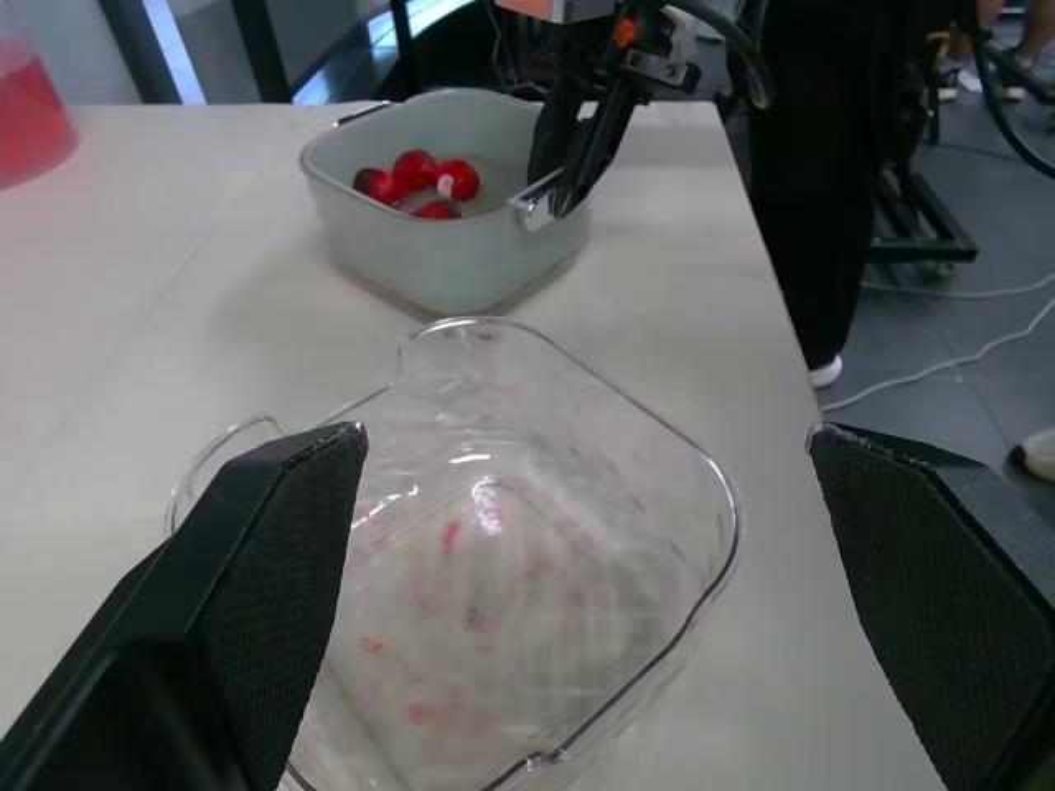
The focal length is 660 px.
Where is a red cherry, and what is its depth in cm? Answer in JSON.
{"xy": [455, 177], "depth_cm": 42.9}
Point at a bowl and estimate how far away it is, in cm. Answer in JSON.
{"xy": [544, 544], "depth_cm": 27.9}
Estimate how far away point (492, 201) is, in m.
0.46
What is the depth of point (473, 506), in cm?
29.3
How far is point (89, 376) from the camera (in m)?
0.36
